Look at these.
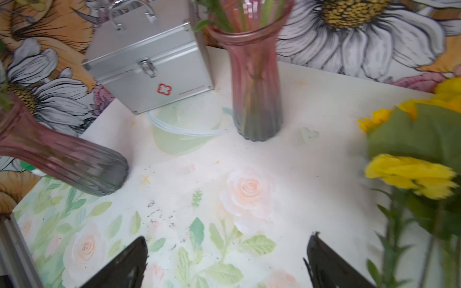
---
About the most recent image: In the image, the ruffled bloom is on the right.
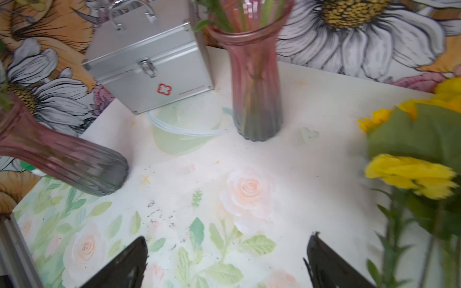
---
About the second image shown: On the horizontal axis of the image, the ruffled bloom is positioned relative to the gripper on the right.
